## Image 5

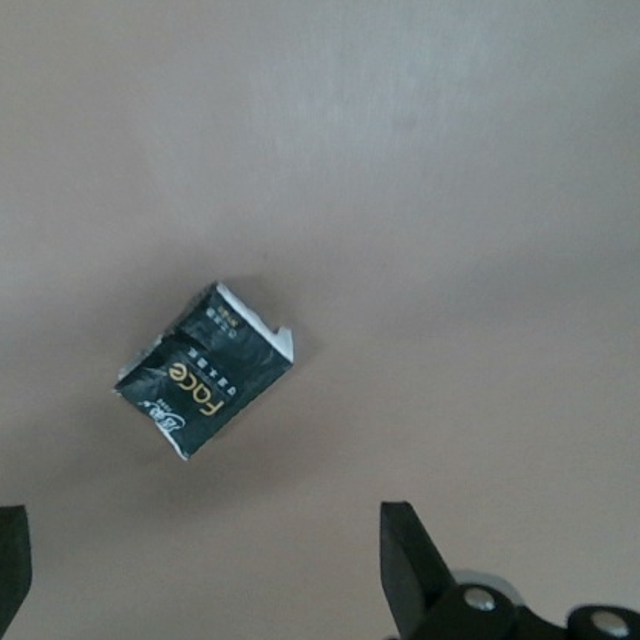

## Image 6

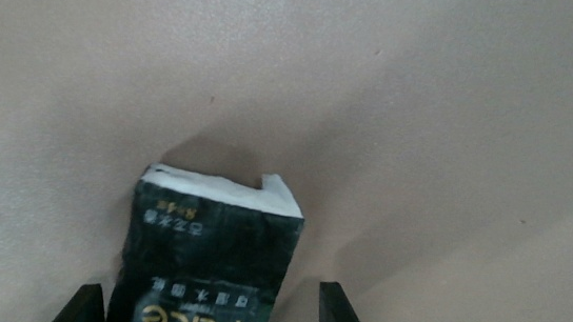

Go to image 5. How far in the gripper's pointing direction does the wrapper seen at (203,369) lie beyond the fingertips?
12 cm.
